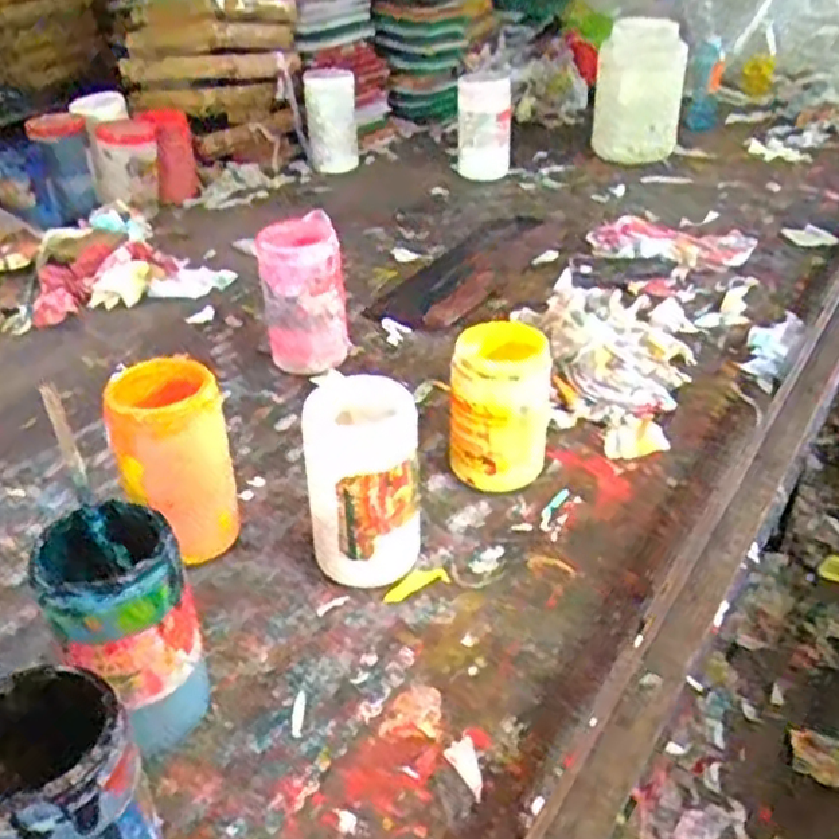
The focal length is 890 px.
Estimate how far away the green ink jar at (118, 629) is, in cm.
61.8
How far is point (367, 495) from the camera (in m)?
0.717
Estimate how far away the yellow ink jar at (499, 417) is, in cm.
86.6
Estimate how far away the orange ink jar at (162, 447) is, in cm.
79.0
